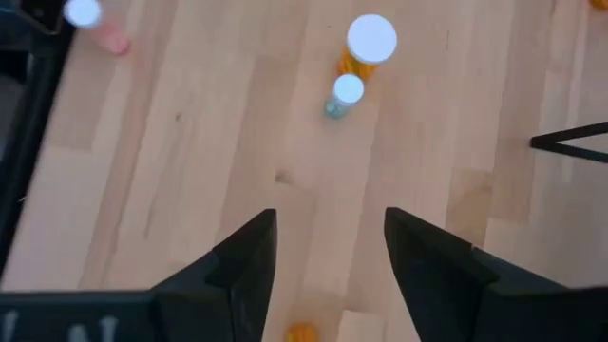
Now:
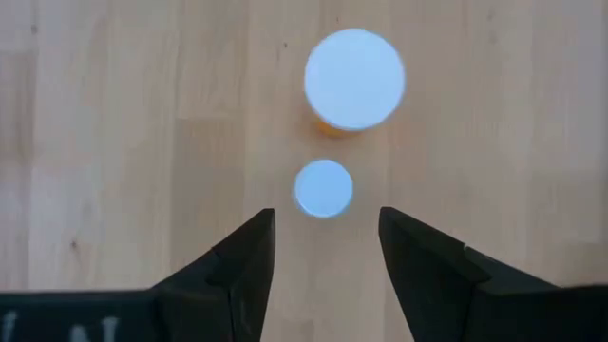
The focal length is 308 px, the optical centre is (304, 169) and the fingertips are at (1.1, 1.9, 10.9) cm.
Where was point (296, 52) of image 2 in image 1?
[336, 30]
